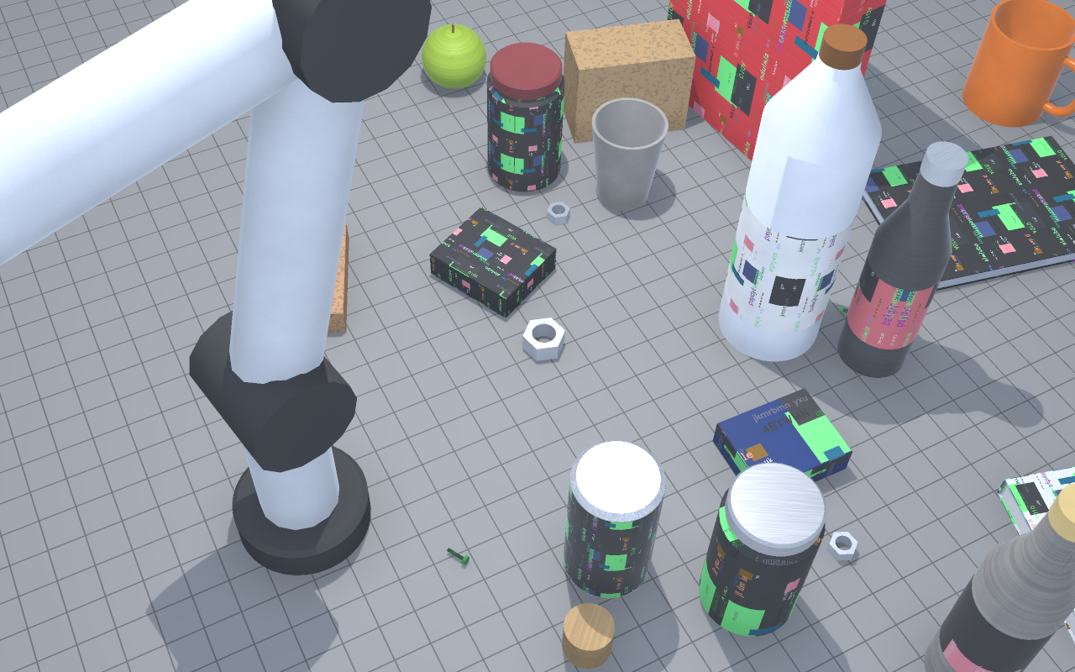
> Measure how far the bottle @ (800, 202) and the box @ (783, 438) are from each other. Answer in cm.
19.3
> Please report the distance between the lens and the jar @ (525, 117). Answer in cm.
109.8
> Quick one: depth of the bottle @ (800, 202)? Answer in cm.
90.9
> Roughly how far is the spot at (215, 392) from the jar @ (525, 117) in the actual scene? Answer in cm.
43.1
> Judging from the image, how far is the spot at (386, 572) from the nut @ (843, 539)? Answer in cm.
35.2
